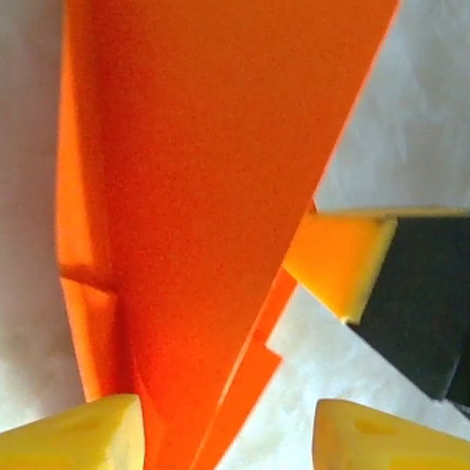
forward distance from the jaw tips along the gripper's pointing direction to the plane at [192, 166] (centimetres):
5
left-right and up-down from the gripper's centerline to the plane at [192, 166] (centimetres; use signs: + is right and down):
[-1, -3]
